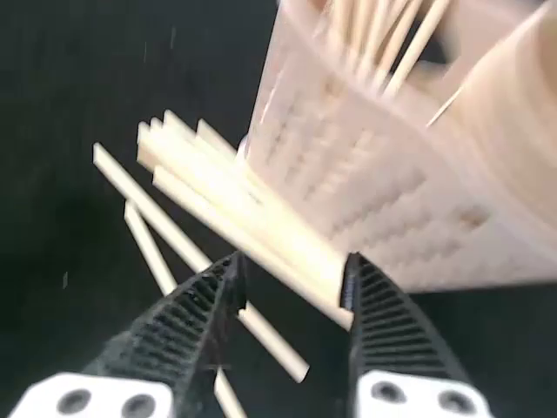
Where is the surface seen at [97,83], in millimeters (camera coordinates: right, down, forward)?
(-117, -80, 263)

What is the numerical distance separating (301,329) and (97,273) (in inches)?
5.03

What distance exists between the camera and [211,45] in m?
0.286

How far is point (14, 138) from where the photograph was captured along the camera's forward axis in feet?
0.802

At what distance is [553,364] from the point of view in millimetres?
273

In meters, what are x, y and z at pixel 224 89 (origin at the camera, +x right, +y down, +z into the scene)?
(-0.035, -0.080, 0.279)

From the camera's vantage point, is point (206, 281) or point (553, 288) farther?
point (553, 288)

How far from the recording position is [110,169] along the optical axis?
251 mm

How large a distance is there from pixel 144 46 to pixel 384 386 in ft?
0.885

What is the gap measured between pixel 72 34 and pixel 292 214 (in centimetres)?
19.3

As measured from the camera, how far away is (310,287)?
0.831 feet

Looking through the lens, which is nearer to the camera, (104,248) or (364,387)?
(364,387)

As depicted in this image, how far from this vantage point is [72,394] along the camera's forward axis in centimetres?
7.4

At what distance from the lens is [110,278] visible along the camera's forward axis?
0.769ft

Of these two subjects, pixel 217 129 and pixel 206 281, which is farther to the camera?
pixel 217 129

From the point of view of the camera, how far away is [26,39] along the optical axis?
0.863 feet

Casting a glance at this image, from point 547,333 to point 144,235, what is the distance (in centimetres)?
28.2

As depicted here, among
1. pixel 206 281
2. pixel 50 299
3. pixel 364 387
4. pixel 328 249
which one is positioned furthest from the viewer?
pixel 328 249

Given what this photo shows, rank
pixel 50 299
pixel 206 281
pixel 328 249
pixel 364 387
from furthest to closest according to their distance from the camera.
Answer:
pixel 328 249
pixel 50 299
pixel 206 281
pixel 364 387

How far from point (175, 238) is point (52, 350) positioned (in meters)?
0.090

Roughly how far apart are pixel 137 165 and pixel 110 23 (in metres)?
0.107

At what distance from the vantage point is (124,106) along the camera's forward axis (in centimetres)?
26.3

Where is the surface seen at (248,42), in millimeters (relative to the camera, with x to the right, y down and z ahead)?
(-19, -119, 293)
